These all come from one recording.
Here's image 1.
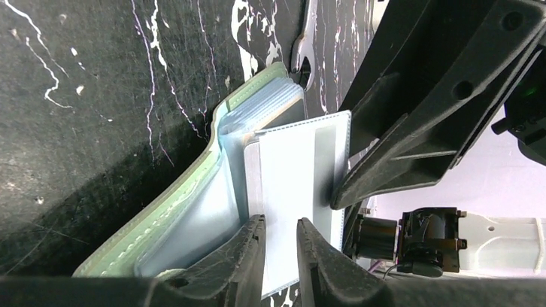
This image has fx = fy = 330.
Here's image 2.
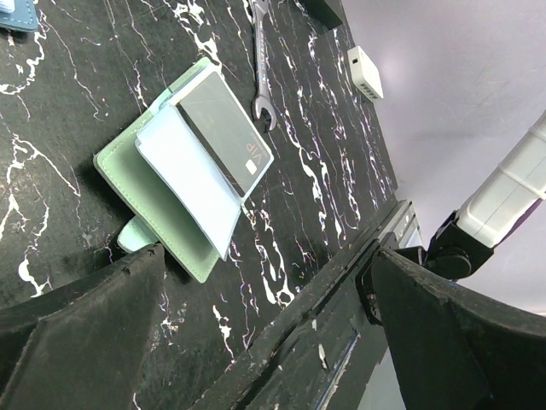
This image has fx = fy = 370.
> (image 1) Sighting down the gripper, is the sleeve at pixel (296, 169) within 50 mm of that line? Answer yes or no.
yes
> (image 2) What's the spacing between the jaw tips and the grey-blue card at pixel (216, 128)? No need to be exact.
151 mm
